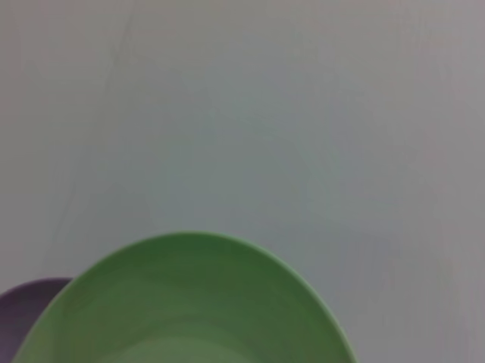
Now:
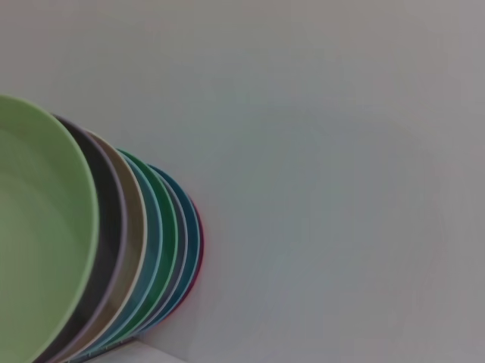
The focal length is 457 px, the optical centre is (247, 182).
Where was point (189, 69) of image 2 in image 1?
[198, 196]
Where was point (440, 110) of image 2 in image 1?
[441, 223]
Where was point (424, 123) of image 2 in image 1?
[428, 236]
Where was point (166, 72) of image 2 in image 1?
[175, 200]
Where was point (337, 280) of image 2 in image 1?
out of view
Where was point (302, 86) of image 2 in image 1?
[308, 206]
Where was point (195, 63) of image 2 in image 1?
[203, 190]
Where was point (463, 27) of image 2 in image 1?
[449, 145]
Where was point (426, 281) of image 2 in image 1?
out of view
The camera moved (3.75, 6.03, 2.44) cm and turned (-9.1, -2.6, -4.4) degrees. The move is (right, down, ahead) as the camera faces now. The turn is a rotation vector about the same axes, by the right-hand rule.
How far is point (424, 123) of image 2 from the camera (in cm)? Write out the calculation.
In image 1: (428, 236)
Lens distortion: small
With the camera's turn undone = (428, 236) rotated by (9.1, 2.6, 4.4) degrees = (449, 178)
Disparity in y = 178 − 123 = 55 px
Pixels from centre = 178 − 182 = -4 px
Depth = (focal length × move down − pixels from centre × move ahead) / disparity = (457 × 6.03 − (-4) × 2.44) / 55 = (2755.71 − (-9.76)) / 55 = 2765.47 / 55 = 50.3 cm
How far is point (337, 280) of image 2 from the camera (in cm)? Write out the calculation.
In image 1: out of view, so can't triangulate
Estimated depth ≈ 50.0 cm
